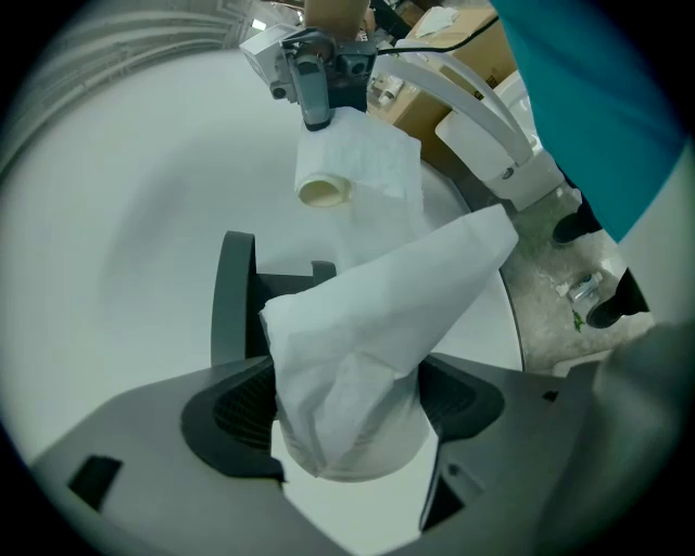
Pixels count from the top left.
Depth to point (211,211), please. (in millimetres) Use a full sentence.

The distance from the camera to point (211,211) is 196 millimeters.

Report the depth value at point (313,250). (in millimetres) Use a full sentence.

Point (313,250) sits 236 millimeters from the camera.

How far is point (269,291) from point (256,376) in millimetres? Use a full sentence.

From point (269,291) to point (256,376) it is 125 millimeters.

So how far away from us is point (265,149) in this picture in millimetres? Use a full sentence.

As far as I can tell, point (265,149) is 293 millimeters from the camera.

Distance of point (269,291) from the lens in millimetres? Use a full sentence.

The depth of point (269,291) is 183 millimeters.

